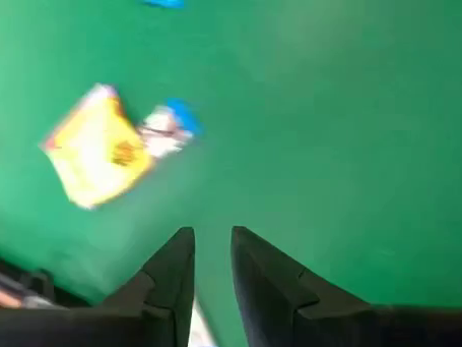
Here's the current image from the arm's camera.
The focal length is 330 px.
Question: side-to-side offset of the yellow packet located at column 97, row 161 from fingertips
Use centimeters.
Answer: left by 8.0

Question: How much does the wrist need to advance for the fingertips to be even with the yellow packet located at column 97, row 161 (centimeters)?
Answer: 15.2

